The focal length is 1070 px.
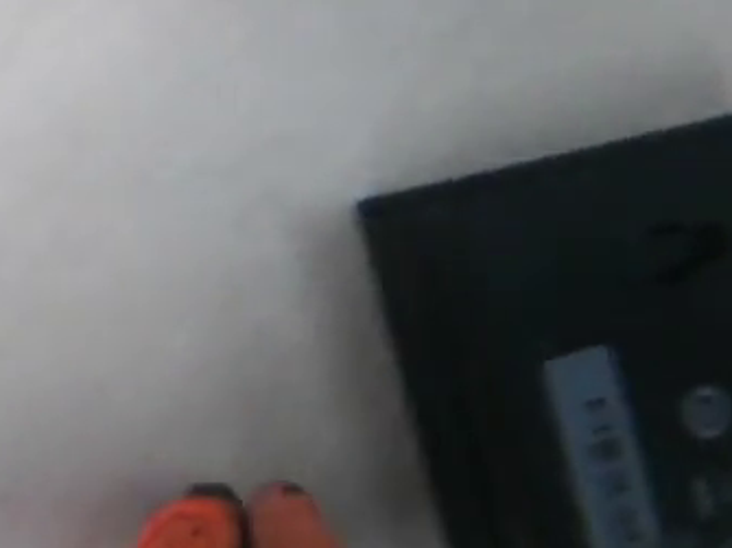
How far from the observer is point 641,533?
116mm

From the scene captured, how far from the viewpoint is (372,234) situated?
131mm

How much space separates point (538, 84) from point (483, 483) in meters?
0.058

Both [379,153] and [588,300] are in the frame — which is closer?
[588,300]

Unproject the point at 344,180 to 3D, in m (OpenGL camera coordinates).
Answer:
(-0.003, 0.012, -0.138)

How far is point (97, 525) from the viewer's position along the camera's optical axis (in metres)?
0.124

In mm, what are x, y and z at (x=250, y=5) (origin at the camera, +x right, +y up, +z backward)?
(-14, 34, -133)

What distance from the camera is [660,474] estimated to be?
0.117 meters

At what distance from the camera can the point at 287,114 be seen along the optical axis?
135 millimetres

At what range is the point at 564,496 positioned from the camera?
0.114 meters

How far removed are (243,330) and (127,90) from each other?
32mm

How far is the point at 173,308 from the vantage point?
128mm

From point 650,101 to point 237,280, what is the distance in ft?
0.216

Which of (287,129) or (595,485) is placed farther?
(287,129)

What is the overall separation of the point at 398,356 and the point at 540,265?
27 millimetres

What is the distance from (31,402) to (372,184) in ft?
0.167

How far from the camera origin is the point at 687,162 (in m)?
0.119

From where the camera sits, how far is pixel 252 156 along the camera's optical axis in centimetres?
13.3

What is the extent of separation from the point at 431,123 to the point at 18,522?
0.072 meters

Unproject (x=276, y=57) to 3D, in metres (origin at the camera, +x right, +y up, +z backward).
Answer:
(-0.011, 0.027, -0.135)

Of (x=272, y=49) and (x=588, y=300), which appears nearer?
(x=588, y=300)
